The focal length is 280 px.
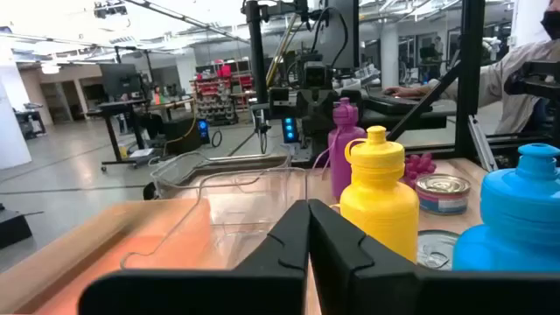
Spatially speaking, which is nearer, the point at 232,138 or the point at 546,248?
the point at 546,248

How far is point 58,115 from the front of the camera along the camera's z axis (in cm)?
595.1

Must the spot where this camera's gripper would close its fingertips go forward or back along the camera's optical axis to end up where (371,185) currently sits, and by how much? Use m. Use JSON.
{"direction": "forward", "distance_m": 0.140}

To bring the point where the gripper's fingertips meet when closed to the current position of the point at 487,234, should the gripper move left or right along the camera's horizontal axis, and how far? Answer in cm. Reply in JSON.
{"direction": "right", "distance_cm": 11.3}

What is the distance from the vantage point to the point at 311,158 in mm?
780

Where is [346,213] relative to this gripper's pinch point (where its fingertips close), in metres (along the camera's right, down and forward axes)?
(0.050, 0.030, 0.153)

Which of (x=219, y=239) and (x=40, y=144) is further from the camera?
(x=40, y=144)

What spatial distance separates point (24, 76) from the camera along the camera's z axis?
214.28 inches

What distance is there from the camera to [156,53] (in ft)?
18.224

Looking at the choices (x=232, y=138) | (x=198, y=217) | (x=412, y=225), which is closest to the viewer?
(x=412, y=225)

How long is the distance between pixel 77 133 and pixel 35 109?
79.9cm

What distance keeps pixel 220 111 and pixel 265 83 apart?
4.649 meters

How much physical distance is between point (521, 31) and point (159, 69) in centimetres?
577.2

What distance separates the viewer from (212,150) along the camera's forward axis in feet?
15.356

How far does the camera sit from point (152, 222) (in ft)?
1.656

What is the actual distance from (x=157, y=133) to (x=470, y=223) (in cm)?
492.0

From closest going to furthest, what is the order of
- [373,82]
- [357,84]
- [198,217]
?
[198,217], [357,84], [373,82]

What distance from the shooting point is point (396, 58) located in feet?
16.060

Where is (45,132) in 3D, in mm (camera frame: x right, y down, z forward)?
(-5025, -582, 5955)

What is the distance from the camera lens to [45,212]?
3.000m

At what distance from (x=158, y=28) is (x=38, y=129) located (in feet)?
10.581

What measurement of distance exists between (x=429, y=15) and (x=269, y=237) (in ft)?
19.387

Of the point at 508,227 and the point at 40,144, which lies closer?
the point at 508,227

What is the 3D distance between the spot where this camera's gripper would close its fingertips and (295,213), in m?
0.020

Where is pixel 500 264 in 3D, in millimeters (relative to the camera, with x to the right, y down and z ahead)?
(119, 57, 153)

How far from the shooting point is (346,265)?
63 mm

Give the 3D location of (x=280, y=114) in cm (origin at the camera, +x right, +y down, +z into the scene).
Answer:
(-0.4, -9.8, 61.0)
